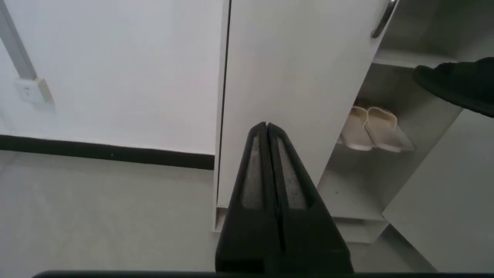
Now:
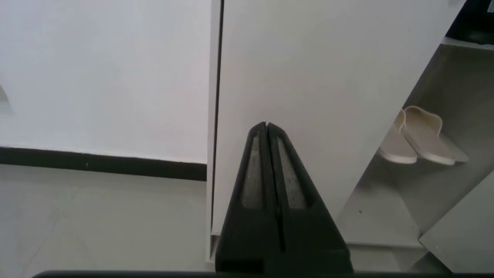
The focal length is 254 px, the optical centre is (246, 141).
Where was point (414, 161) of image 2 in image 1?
[370, 148]
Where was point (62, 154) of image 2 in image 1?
[92, 146]
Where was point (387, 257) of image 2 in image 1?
[360, 230]
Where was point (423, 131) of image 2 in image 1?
[382, 127]
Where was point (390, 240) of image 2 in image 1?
[359, 213]
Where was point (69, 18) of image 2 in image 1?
[109, 38]
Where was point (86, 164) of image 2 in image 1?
[111, 155]
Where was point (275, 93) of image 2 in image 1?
[265, 100]
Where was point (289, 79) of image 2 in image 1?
[274, 90]
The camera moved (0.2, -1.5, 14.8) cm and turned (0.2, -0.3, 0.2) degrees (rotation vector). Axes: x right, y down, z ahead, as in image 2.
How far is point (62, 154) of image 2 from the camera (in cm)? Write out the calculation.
Match in image 1: (92, 146)
Lens distortion: small
Corrected for the turn = (92, 146) rotated by (-0.2, 0.3, -0.2) degrees = (94, 147)
Shift in x = 94 - 62 = 32 px
Pixels from centre = 94 - 246 = -152 px
Depth = (focal length * move right - pixels from centre * move ahead) / shift = (254 * 0.2 - (-152) * 14.8) / 32 = (50.8 - (-2249.6)) / 32 = 2300.4 / 32 = 71.9 cm
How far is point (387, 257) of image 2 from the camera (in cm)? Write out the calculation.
Match in image 1: (360, 230)
Lens distortion: small
Corrected for the turn = (360, 230) rotated by (-0.2, 0.3, -0.2) degrees = (362, 231)
Shift in y = 231 - 257 = -26 px
Pixels from centre = 231 - 141 = 90 px
Depth = (focal length * move down - pixels from centre * move ahead) / shift = (254 * (-1.5) - 90 * 14.8) / (-26) = (-381 - 1332) / (-26) = -1713 / (-26) = 65.9 cm
